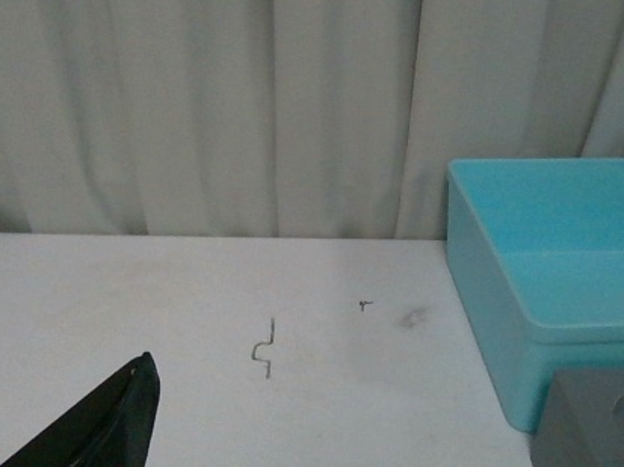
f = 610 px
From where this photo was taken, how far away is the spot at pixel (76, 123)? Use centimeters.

approx. 54.9cm

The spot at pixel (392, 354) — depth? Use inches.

approx. 18.5in

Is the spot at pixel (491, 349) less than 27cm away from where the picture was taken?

no

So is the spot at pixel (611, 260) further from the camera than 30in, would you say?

no

